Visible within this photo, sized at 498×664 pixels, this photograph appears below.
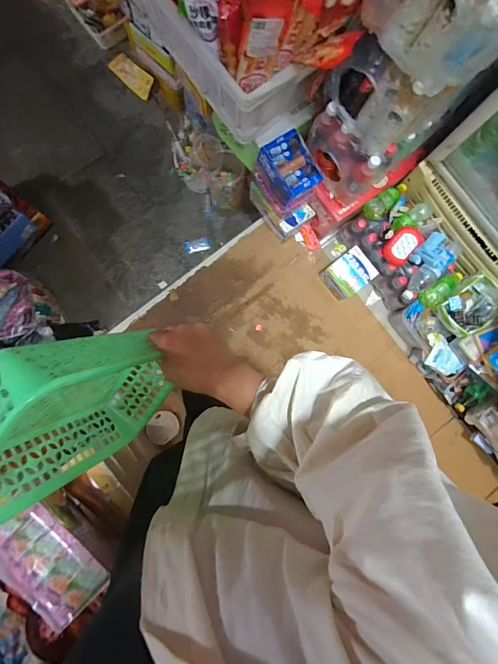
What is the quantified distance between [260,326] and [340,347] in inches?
11.83

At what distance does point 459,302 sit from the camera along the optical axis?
3.452ft

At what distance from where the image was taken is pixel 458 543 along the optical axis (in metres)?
0.13

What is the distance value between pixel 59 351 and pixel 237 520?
23.1 cm

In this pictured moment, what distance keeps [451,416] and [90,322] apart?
1393 mm

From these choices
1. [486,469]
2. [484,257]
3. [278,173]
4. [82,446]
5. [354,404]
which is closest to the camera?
[354,404]

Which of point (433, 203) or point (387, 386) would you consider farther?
point (387, 386)

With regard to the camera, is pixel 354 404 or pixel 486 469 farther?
pixel 486 469

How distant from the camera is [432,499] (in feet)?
0.51

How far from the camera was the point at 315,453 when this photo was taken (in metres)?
0.30

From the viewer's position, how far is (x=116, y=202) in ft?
4.29

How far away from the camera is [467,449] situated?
125.4 cm

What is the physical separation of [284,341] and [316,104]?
738 millimetres

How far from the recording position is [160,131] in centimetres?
138.1

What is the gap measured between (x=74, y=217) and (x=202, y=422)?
118.1 centimetres

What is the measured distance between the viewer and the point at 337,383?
0.36m

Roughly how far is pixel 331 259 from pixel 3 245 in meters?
1.10

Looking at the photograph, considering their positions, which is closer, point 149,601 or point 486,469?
point 149,601

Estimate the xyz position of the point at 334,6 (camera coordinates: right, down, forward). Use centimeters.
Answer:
(17.5, -66.7, 69.6)

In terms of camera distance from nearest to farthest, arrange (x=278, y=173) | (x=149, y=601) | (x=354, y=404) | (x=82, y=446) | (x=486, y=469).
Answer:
(x=149, y=601), (x=354, y=404), (x=82, y=446), (x=278, y=173), (x=486, y=469)

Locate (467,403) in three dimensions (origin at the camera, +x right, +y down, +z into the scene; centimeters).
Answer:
(75.6, 24.9, 118.1)

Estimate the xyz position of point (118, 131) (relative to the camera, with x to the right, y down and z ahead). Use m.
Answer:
(-0.482, -0.741, 1.256)

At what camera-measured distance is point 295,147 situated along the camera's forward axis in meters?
0.96
